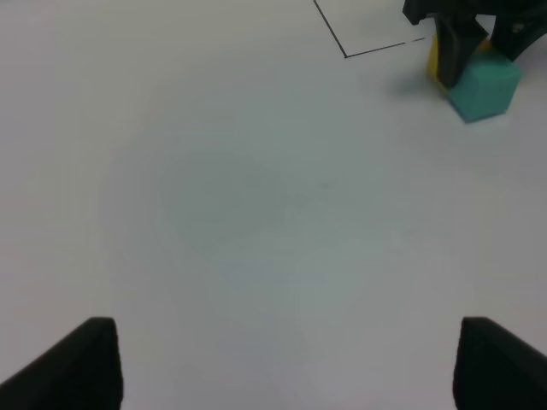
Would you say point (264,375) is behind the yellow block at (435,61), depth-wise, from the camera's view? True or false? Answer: False.
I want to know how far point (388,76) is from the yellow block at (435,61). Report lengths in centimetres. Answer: 3.8
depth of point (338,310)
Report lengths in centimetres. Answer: 28.5
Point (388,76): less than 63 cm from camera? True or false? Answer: True.
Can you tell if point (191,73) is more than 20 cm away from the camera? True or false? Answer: True.
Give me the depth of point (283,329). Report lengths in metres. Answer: 0.279
